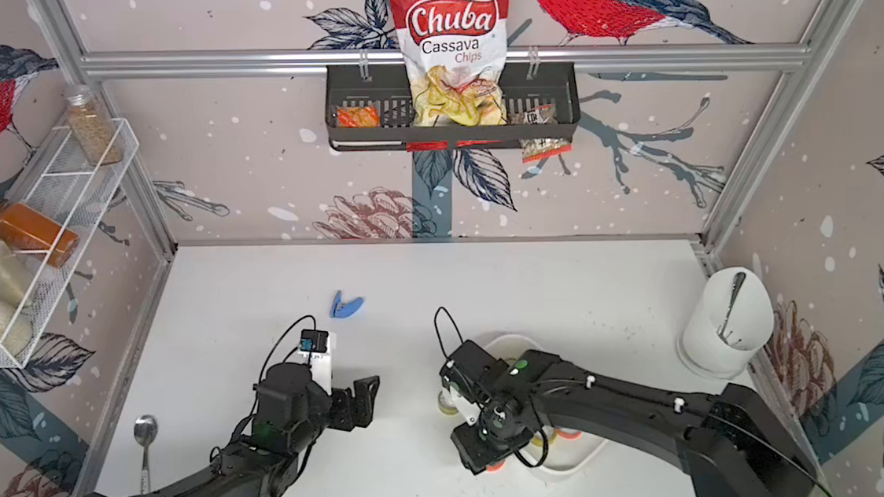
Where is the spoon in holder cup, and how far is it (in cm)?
(737, 285), 96.4 cm
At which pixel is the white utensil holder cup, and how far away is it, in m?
(729, 325), 0.976 m
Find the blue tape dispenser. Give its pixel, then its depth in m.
(341, 308), 1.092 m
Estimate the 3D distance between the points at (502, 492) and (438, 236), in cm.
58.3
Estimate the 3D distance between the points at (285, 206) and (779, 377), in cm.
102.0
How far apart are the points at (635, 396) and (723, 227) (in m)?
0.844
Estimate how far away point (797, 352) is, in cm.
101.4
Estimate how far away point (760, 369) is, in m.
1.061
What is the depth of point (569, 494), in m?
0.883
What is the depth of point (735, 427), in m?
0.484
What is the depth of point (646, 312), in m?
1.106
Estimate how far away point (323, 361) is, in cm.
80.5
